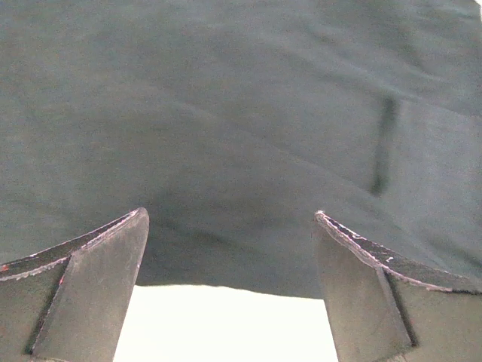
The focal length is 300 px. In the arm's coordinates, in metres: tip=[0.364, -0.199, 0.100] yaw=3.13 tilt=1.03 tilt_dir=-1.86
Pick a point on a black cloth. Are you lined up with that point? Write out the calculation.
Black cloth: pixel (235, 118)
Spot straight below the gripper: (186, 213)
Gap right in the picture ≈ 0.037 m
Gap up in the picture ≈ 0.077 m
Picture right, in the arm's axes = (cos(yaw), sin(yaw)) = (cos(3.13), sin(3.13)) = (-1.000, 0.012)
Picture up, in the arm's axes = (-sin(yaw), cos(yaw)) = (-0.012, -1.000)
Move = gap right × picture right + gap up × picture up = 0.037 × (-1.000, 0.012) + 0.077 × (-0.012, -1.000) = (-0.038, -0.077) m
Target = tip + move = (0.364, -0.199) + (-0.038, -0.077) = (0.326, -0.276) m
Length of the move = √((-0.038)² + (-0.077)²) = 0.086 m
Lined up (within 0.02 m)? 0.086 ≥ 0.02, so no
